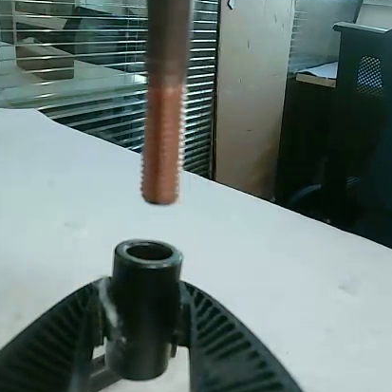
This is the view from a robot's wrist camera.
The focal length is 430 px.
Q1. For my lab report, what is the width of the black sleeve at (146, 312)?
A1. Around 2.2 cm across.

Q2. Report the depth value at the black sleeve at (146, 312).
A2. Roughly 12.0 cm from the viewpoint.

